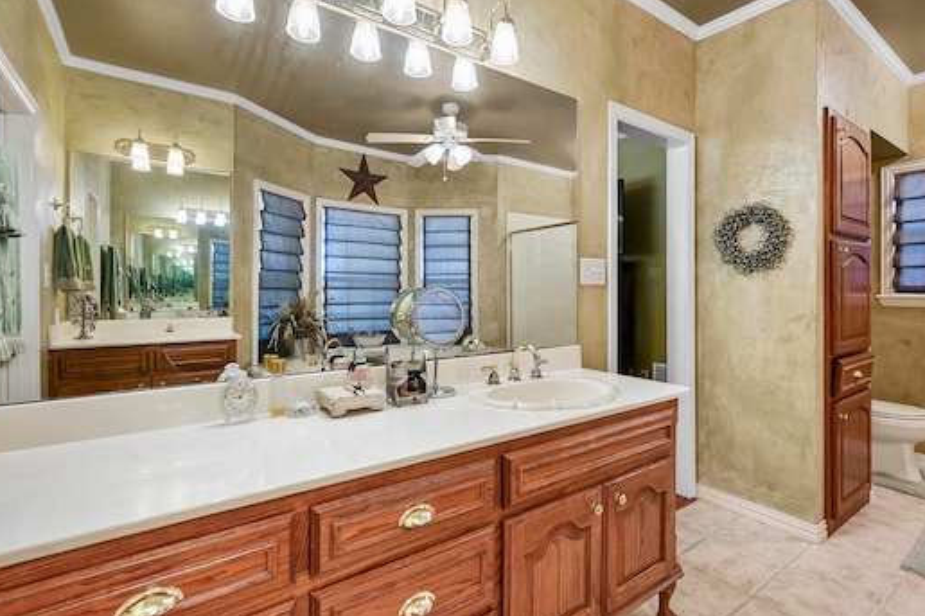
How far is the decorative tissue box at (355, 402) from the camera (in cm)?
137.0
